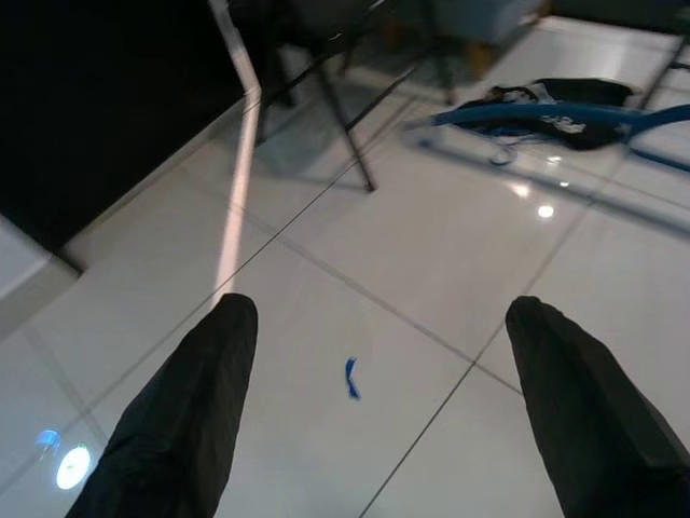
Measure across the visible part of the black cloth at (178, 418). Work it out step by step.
Actual size ≈ 1.9 cm
Edges: (137, 396), (233, 449)
Size in the image = √((233 - 137)² + (449 - 396)²) = 110 px
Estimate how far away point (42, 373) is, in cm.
91.4
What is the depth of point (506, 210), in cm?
96.7
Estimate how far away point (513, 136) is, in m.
1.086
